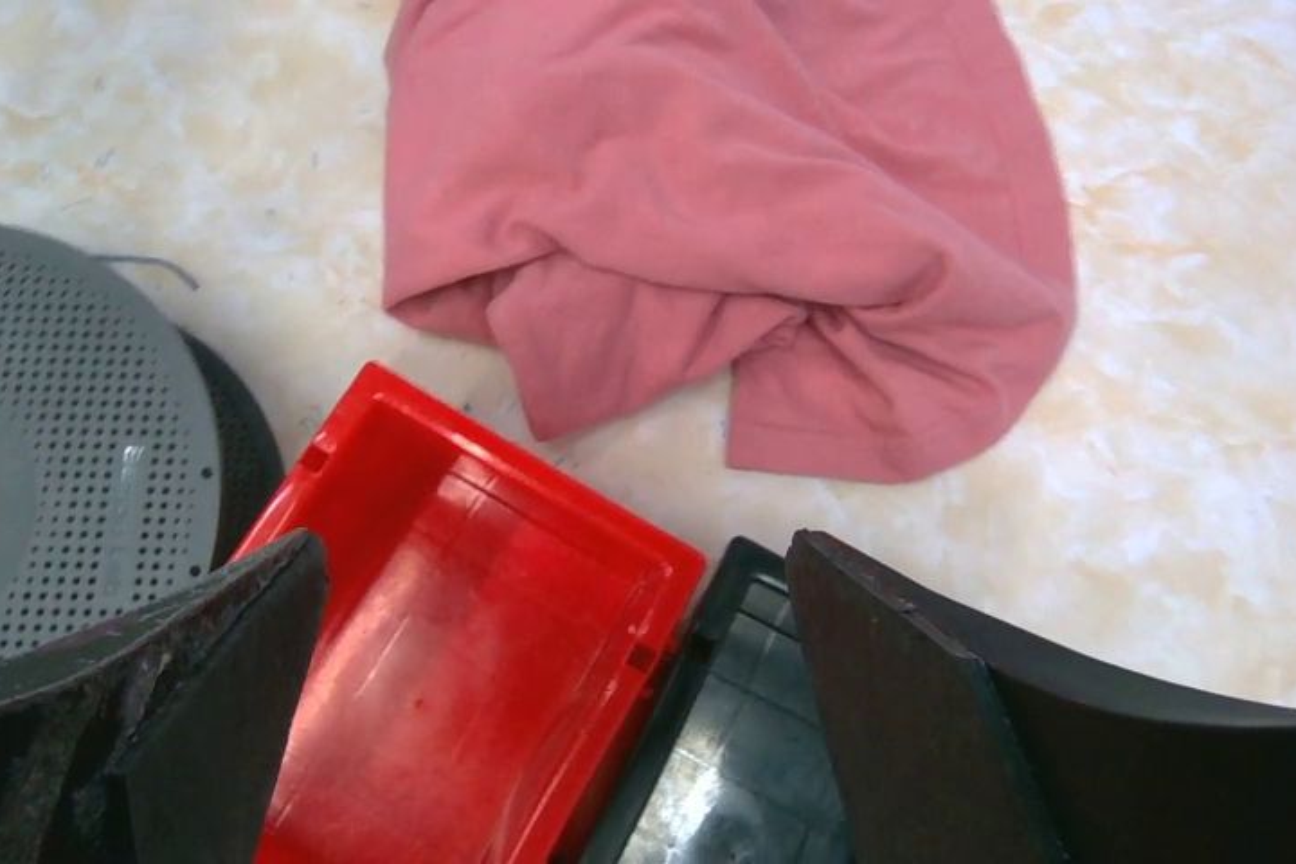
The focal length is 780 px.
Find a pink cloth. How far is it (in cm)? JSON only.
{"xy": [711, 184], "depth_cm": 28.2}
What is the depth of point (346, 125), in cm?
34.4
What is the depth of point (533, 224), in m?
0.274
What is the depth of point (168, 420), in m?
0.243
